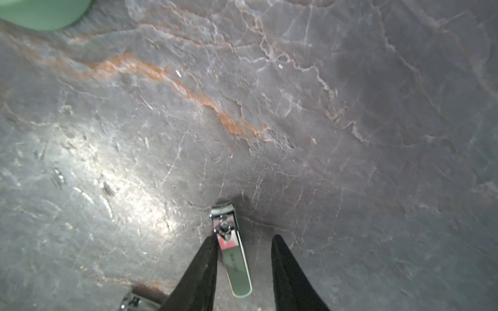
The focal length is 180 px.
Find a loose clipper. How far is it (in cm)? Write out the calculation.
Pixel: (235, 263)
Endpoints: (220, 204), (242, 297)
Span in the image = sqrt((242 - 220)^2 + (297 - 204)^2) = 96 px
True span ≈ 5.6 cm
Distance = focal length * true span / span in the image = 180 * 5.6 / 96 = 10.5 cm
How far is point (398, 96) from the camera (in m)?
0.096
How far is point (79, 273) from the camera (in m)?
0.097
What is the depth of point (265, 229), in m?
0.102
